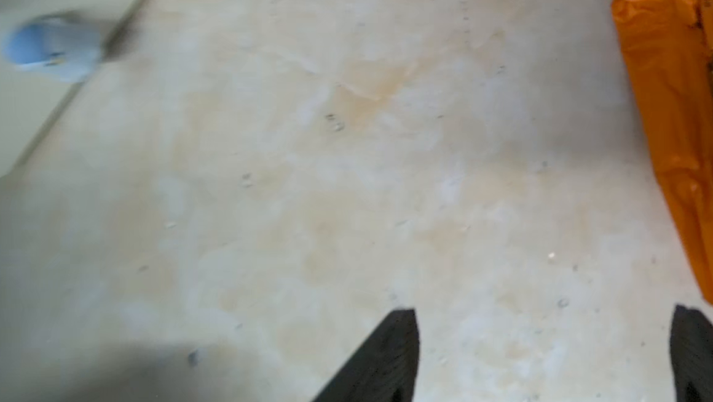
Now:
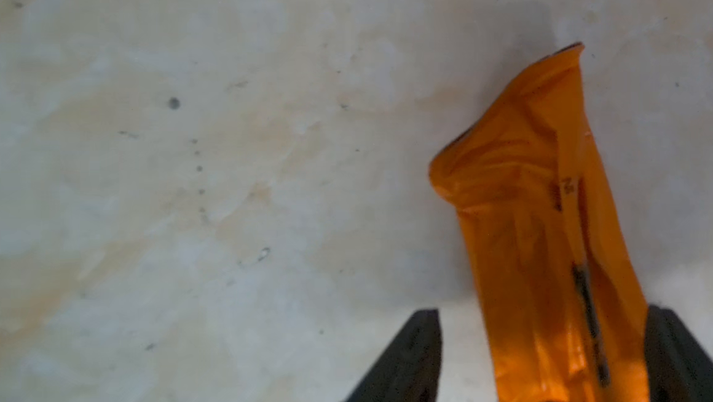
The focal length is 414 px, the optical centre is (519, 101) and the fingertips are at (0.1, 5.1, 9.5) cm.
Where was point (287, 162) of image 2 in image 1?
[514, 16]
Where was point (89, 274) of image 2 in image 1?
[410, 74]
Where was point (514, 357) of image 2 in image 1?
[661, 139]
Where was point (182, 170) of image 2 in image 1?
[456, 19]
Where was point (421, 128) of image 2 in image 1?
out of view
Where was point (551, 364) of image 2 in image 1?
[688, 147]
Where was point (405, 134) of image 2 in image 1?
[586, 0]
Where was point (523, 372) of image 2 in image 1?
[668, 148]
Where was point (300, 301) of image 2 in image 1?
[521, 99]
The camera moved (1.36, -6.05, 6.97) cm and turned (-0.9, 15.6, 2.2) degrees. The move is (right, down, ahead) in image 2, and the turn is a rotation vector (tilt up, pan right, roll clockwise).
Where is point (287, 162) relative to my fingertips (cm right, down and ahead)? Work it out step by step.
Match in image 1: (514, 16)
Lens distortion: small, but non-square pixels can throw off triangulation
Depth by eye ~ 13.1 cm
Right of the camera = (x - centre x) * depth / focal length = (287 - 519) * 13.1 / 414 = -7.3 cm
Down from the camera = (y - centre y) * depth / focal length = (162 - 101) * 13.1 / 414 = 1.9 cm
From the fingertips = (right, down, depth) - fingertips = (-7.3, 1.9, 13.1) - (0.1, 5.1, 9.5) = (-7.4, -3.2, 3.6) cm
Between the fingers? no
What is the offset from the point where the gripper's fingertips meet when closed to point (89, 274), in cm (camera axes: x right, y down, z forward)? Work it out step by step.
Match in image 1: (410, 74)
Lens distortion: small
Without the rotation = (410, 74) rotated by (0.9, -15.6, -2.2) degrees = (275, 71)
Shift in y = 71 - 274 = -203 px
Pixels from centre = 71 - 101 = -30 px
Depth = (focal length * move down - pixels from centre * move ahead) / shift = (414 * (-6.05) - (-30) * 6.97) / (-203) = (-2504.7 - (-209.1)) / (-203) = -2295.6 / (-203) = 11.3 cm
Right of the camera ~ -11.8 cm
Down from the camera ~ 4.4 cm
From the fingertips = (right, down, depth) - fingertips = (-11.8, 4.4, 11.3) - (0.1, 5.1, 9.5) = (-11.9, -0.7, 1.8) cm
Between the fingers? no
